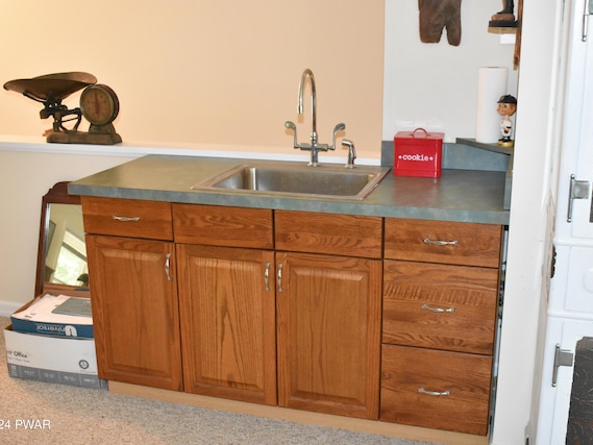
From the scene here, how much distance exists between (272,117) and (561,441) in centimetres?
287

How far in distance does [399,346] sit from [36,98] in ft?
6.30

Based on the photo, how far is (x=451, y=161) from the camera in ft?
9.03

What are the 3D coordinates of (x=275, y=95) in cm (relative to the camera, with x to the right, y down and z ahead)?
(-13, -77, 444)

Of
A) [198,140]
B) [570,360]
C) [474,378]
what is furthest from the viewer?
[198,140]

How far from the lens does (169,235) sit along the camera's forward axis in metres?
2.56

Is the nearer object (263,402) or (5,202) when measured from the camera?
(263,402)

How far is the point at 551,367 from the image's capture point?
2.02m

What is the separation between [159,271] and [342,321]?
680 millimetres

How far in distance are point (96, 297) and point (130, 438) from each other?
0.53 metres

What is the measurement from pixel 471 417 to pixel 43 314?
5.63 ft

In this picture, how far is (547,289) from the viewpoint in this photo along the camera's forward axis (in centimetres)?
203

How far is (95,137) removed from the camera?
3188mm

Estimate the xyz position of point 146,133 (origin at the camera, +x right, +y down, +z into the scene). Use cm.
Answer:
(-99, -58, 480)

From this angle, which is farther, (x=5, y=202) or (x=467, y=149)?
(x=5, y=202)

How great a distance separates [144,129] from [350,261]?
109 inches

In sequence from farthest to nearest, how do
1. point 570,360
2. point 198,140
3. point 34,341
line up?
point 198,140 > point 34,341 > point 570,360

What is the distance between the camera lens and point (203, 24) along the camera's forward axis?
4.46 meters

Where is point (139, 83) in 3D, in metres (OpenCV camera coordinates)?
(-1.01, -0.89, 4.71)

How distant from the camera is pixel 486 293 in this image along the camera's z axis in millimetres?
2275

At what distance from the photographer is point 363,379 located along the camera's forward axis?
8.14ft

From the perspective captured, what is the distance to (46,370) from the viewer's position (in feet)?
9.54

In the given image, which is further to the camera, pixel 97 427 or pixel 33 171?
pixel 33 171
